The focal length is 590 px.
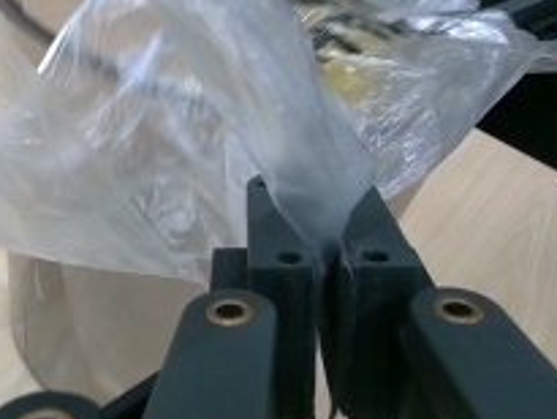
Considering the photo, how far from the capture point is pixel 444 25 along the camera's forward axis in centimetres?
21.8

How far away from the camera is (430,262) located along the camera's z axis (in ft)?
1.24

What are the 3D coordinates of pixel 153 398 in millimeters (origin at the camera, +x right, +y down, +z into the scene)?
(-12, 18, 58)

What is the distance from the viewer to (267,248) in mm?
85

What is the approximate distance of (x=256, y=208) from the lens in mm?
98

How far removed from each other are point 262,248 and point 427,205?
362 millimetres

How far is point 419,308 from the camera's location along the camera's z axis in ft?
0.24

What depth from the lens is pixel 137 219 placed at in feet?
0.49

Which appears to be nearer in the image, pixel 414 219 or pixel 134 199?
pixel 134 199

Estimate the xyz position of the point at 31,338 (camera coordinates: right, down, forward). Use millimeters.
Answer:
(-98, 51, 232)

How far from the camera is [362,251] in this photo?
0.274ft

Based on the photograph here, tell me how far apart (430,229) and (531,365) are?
351 mm

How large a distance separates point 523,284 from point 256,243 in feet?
1.13

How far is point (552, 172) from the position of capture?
529 millimetres

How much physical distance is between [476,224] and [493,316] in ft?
1.22

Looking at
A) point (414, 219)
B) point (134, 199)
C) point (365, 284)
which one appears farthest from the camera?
point (414, 219)

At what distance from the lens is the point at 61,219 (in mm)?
151

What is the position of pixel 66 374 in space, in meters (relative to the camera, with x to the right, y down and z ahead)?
(-0.079, 0.061, 0.221)

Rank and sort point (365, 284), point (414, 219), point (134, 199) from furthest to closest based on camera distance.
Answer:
point (414, 219), point (134, 199), point (365, 284)

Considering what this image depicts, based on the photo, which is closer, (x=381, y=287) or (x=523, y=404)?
(x=523, y=404)

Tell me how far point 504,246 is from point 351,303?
0.37 meters
